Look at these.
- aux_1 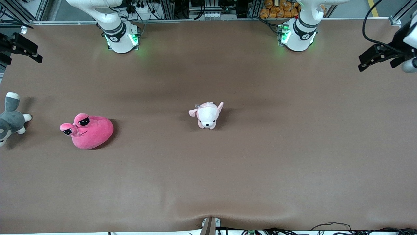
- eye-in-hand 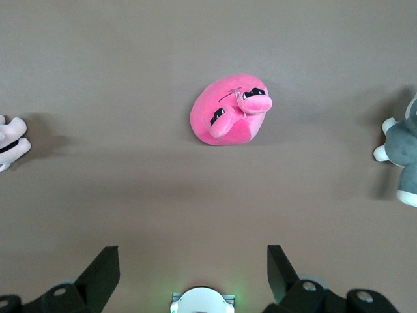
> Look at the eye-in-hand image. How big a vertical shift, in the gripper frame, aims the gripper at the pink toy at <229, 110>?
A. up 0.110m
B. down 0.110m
A. up 0.110m
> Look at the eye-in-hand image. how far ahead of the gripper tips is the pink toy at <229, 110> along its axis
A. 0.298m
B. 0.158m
A. 0.298m
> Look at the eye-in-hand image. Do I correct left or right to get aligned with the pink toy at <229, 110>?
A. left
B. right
B. right
